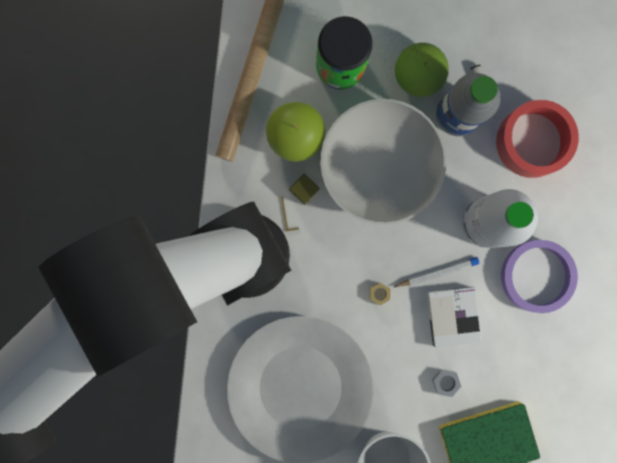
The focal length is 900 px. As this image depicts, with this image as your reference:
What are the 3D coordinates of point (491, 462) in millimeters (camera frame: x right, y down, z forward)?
(234, 296, 1145)

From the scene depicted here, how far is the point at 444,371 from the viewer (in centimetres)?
115.8

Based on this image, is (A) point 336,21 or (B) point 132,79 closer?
(A) point 336,21

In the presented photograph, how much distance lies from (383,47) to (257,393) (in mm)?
484

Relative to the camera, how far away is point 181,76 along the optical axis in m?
1.85

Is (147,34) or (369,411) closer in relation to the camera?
(369,411)

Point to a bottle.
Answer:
(500,219)

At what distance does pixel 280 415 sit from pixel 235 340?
0.369 ft

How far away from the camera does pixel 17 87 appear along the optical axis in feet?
6.05

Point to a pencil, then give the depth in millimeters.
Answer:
(440, 272), 1170 millimeters

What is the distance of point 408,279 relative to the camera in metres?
1.17

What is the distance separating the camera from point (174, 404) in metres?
1.82

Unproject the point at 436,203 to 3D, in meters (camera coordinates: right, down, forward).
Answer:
(0.169, -0.038, 1.183)

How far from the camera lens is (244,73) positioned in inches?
45.83

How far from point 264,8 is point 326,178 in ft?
0.79

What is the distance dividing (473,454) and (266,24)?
61.6cm

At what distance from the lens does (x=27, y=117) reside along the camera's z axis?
1841 millimetres

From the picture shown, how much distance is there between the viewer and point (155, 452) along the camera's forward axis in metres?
1.82

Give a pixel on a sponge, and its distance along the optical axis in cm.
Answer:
[492, 437], 114.6 cm

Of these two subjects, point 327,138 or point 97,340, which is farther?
point 327,138

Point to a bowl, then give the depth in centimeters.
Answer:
(383, 161), 118.1 centimeters
